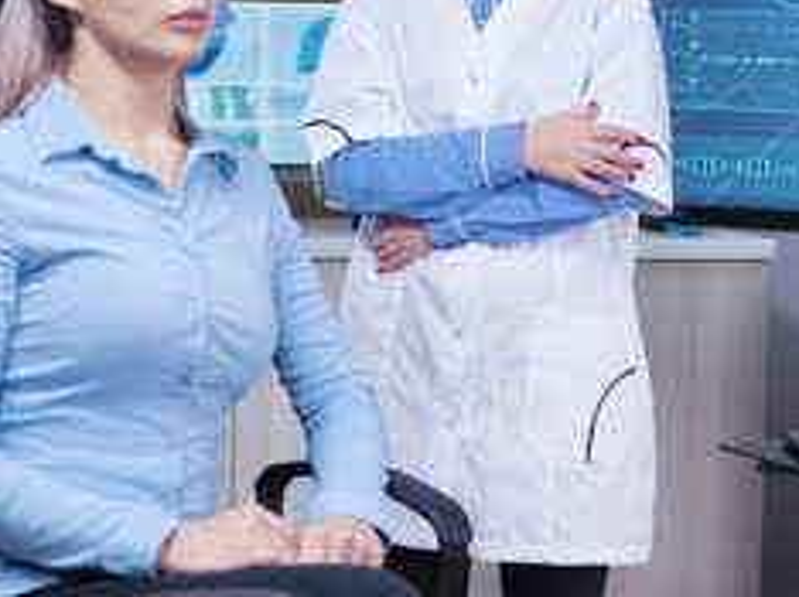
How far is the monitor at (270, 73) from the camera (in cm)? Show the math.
Opposite edges: (273, 2), (273, 165)
Real span ≈ 29.0 cm
Span in pixels = 165 − 2 = 163 px
Focal length ≈ 1990 px
Distance = focal length × real span ÷ span in pixels = 1990 × 29.0 ÷ 163 = 354.0 cm
